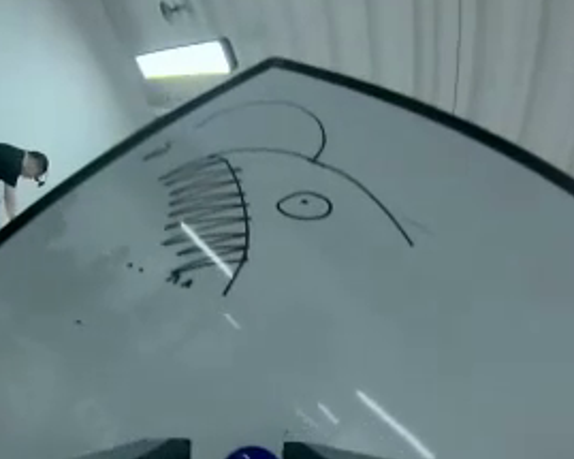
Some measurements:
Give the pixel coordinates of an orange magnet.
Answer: orange magnet not visible
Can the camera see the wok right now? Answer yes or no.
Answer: no
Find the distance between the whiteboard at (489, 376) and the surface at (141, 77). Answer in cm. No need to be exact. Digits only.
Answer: 364
